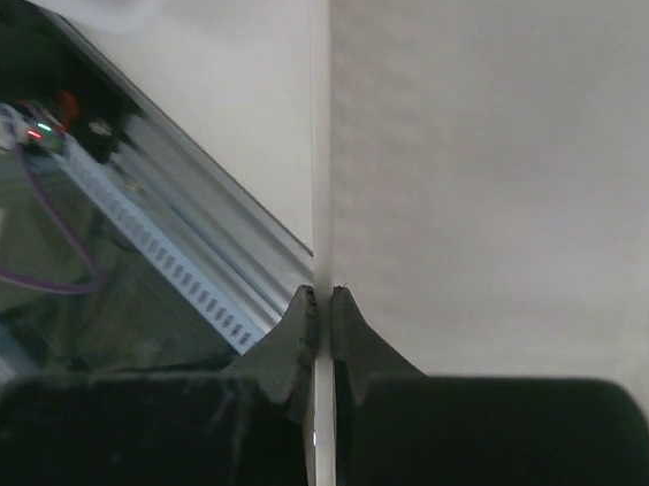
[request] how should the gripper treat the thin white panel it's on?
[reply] gently, without bending it
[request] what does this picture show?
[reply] A dark two-fingered gripper closed on the edge of a thin whitish panel, with a slotted metal rail and some wiring off to the left.
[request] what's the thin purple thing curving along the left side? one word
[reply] cable
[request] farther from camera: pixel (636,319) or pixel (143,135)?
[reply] Pixel (143,135)
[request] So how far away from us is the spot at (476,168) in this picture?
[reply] 23.3 centimetres
